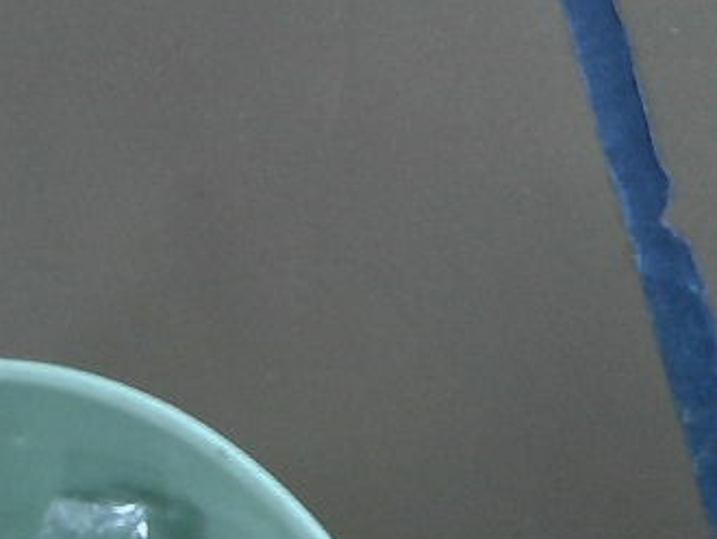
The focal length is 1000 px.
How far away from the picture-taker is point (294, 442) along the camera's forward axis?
18.9cm

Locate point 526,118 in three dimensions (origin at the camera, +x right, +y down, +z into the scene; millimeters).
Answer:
(31, -28, 192)

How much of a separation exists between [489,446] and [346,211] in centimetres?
5.1

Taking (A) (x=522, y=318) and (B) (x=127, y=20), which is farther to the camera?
(B) (x=127, y=20)

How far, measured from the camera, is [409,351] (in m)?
0.189

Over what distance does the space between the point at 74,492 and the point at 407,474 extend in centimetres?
6.0

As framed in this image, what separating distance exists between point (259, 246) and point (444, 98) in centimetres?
4.6

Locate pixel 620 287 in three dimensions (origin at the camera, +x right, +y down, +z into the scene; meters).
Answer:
(0.046, 0.003, 0.185)

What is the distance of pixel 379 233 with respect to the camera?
0.193 meters

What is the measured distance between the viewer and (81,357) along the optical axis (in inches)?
7.80

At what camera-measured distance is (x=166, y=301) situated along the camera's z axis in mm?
197

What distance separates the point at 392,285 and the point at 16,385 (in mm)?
76

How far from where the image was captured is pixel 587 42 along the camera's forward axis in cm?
19.2

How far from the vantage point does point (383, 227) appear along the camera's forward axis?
0.193 meters

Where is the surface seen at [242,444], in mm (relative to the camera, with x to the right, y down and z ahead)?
(-22, 33, 190)

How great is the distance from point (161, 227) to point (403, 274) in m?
0.050

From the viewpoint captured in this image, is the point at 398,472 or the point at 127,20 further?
the point at 127,20

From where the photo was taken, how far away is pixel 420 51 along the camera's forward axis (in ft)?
0.646

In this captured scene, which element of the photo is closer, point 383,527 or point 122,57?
point 383,527

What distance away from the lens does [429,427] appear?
186 millimetres

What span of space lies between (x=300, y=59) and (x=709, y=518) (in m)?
0.112
